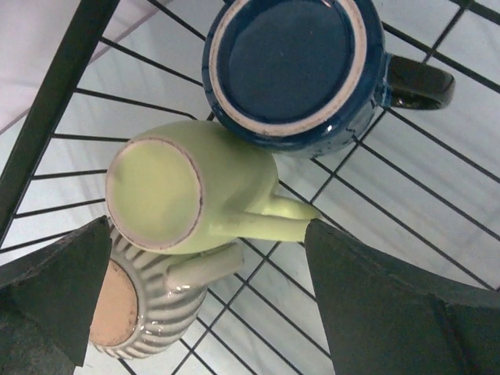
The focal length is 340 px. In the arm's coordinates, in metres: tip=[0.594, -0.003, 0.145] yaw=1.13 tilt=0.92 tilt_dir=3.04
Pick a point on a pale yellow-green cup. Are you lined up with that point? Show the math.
Pale yellow-green cup: at (192, 180)
Going straight down, the gripper lands at: (207, 225)
Gap right in the picture ≈ -0.004 m
Gap up in the picture ≈ 0.020 m
Picture right, in the arm's axes = (cos(yaw), sin(yaw)) = (cos(1.13), sin(1.13)) = (0.427, 0.904)
Picture up, in the arm's axes = (-sin(yaw), cos(yaw)) = (-0.904, 0.427)
Move = gap right × picture right + gap up × picture up = -0.004 × (0.427, 0.904) + 0.020 × (-0.904, 0.427) = (-0.020, 0.005) m
Target = tip + move = (0.594, -0.003) + (-0.020, 0.005) = (0.574, 0.002) m
Distance to move = √((-0.020)² + 0.005²) = 0.021 m
Lined up (within 0.02 m)? 0.021 ≥ 0.02, so no
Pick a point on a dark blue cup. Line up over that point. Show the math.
Dark blue cup: at (301, 72)
Going straight down, the gripper lands at: (207, 225)
Gap right in the picture ≈ 0.038 m
Gap up in the picture ≈ 0.068 m
Picture right, in the arm's axes = (cos(yaw), sin(yaw)) = (cos(1.13), sin(1.13)) = (0.427, 0.904)
Picture up, in the arm's axes = (-sin(yaw), cos(yaw)) = (-0.904, 0.427)
Move = gap right × picture right + gap up × picture up = 0.038 × (0.427, 0.904) + 0.068 × (-0.904, 0.427) = (-0.045, 0.063) m
Target = tip + move = (0.594, -0.003) + (-0.045, 0.063) = (0.549, 0.060) m
Distance to move = √((-0.045)² + 0.063²) = 0.077 m
Already lined up (within 0.02 m)? 0.077 ≥ 0.02, so no
